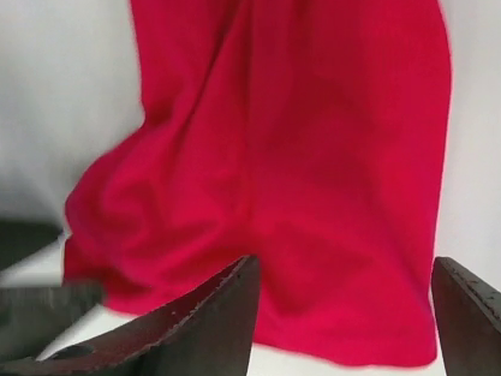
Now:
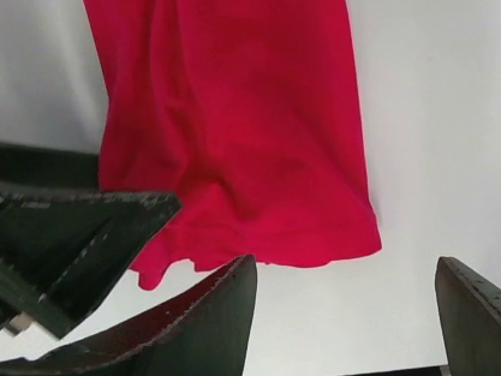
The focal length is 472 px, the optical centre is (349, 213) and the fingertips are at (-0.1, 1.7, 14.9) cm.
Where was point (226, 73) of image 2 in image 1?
[291, 142]
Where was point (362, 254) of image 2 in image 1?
[415, 363]
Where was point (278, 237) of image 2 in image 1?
[322, 337]
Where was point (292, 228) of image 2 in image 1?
[340, 330]
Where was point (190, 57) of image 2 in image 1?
[253, 119]
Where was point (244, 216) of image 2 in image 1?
[285, 310]
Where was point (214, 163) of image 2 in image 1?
[259, 244]
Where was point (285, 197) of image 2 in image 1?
[336, 294]
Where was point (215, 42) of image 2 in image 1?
[285, 105]
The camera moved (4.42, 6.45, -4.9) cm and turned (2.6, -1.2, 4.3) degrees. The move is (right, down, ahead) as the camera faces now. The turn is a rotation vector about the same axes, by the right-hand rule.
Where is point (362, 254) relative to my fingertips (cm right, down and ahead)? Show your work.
Same point in image 1: (415, 363)
Lens distortion: small
Corrected for the turn = (415, 363) rotated by (-2.6, 1.2, -4.3) degrees = (438, 382)
Disparity in y = 382 - 254 = 128 px
Pixels from centre = 382 - 213 = 169 px
Depth = (focal length * move down - pixels from centre * move ahead) / disparity = (472 * 6.45 - 169 * (-4.9)) / 128 = (3044.4 - (-828.1)) / 128 = 3872.5 / 128 = 30.3 cm
Right of the camera = (x - centre x) * depth / focal length = (362 - 349) * 30.3 / 472 = 0.8 cm
Down from the camera = (y - centre y) * depth / focal length = (254 - 213) * 30.3 / 472 = 2.6 cm
Offset = (right, down, depth) - fingertips = (0.8, 2.6, 30.3) - (-0.1, 1.7, 14.9) = (0.9, 0.9, 15.4) cm
Would closing now pinch that exact spot? no
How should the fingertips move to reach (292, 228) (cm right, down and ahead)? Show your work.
Same point in image 1: (340, 330)
Lens distortion: small
Corrected for the turn = (340, 330) rotated by (-2.6, 1.2, -4.3) degrees = (360, 353)
Disparity in y = 353 - 228 = 125 px
Pixels from centre = 353 - 213 = 140 px
Depth = (focal length * move down - pixels from centre * move ahead) / disparity = (472 * 6.45 - 140 * (-4.9)) / 125 = (3044.4 - (-686)) / 125 = 3730.4 / 125 = 29.8 cm
Right of the camera = (x - centre x) * depth / focal length = (292 - 349) * 29.8 / 472 = -3.6 cm
Down from the camera = (y - centre y) * depth / focal length = (228 - 213) * 29.8 / 472 = 0.9 cm
Offset = (right, down, depth) - fingertips = (-3.6, 0.9, 29.8) - (-0.1, 1.7, 14.9) = (-3.5, -0.8, 14.9) cm
Would closing now pinch that exact spot? no
